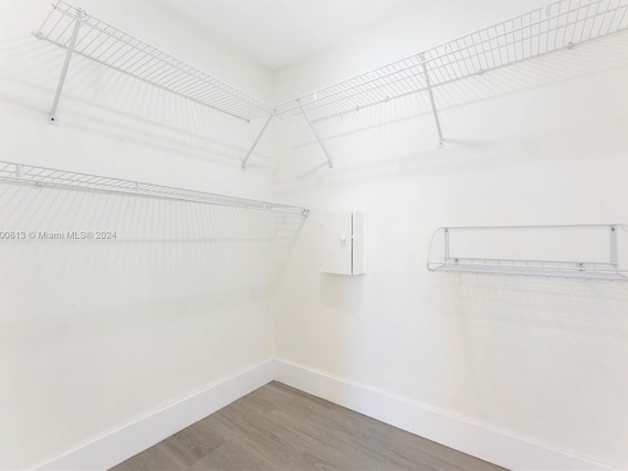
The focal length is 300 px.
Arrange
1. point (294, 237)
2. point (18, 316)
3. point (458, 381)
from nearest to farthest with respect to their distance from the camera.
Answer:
point (18, 316)
point (458, 381)
point (294, 237)

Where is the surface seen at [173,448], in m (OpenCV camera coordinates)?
(-0.71, 1.08, 1.58)

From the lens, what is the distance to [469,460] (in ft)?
4.63

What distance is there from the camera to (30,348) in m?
1.28

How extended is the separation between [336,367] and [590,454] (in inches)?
49.3

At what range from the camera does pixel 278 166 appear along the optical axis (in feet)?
7.69

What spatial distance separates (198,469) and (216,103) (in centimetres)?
198

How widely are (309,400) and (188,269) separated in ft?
3.74

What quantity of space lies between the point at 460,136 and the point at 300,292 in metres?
1.42

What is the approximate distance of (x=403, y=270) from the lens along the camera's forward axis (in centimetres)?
169

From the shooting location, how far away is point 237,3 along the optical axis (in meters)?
1.71

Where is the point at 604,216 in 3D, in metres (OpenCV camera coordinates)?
(1.16, -0.08, 1.16)

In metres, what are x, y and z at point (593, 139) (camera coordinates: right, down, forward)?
(1.14, -0.39, 1.19)

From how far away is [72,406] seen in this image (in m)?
1.38

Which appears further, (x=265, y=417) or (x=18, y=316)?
(x=265, y=417)

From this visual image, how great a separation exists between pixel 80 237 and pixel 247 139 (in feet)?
3.86

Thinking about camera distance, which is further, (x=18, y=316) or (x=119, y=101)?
(x=119, y=101)

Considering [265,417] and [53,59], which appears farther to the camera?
[265,417]

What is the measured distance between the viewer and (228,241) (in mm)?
2038

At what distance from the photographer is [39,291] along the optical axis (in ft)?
4.27

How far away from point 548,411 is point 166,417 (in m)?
1.86

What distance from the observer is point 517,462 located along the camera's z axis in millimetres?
1318

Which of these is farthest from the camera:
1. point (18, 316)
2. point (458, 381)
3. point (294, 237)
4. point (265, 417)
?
point (294, 237)
